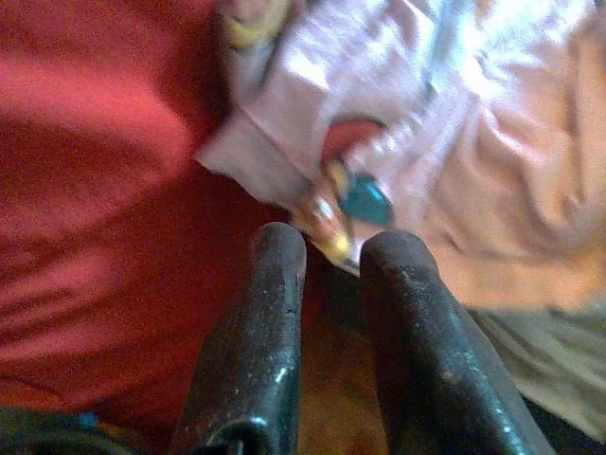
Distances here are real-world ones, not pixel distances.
The straight-line distance between the spot at x=469, y=211 and the spot at x=115, y=74 is 22.8 centimetres.
Along the camera's viewing axis, the spot at x=115, y=74 is 17.6 centimetres out.
Between the spot at x=140, y=169 and the spot at x=469, y=211, the one that lies farther from the camera is the spot at x=469, y=211.
For the spot at x=315, y=130 versus the spot at x=143, y=128, the deeper object is the spot at x=315, y=130.
The distance between the lens and the spot at x=520, y=245 is 24.8 centimetres.
From where the picture was taken, the spot at x=53, y=258 is about 21.1 centimetres away.
The vector from the spot at x=140, y=169 to the spot at x=53, y=258 has a length of 6.8 centimetres.
